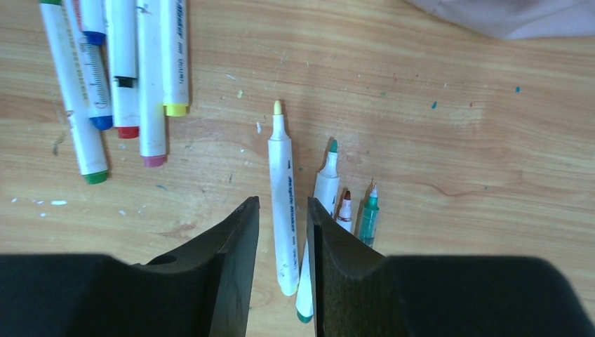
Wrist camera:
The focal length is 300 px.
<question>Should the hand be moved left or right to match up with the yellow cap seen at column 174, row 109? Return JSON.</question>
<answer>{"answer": "left"}</answer>
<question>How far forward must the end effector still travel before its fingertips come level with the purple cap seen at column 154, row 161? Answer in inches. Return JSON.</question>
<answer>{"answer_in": 1.0}</answer>
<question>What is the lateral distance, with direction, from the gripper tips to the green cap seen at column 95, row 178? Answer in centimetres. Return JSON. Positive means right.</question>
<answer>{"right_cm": -10.5}</answer>
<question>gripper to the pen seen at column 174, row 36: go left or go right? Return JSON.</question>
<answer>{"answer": "left"}</answer>
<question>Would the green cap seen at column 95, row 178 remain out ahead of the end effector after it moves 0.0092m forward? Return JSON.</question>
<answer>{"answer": true}</answer>
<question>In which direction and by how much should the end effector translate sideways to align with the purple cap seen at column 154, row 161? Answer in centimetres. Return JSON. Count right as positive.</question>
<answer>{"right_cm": -7.1}</answer>
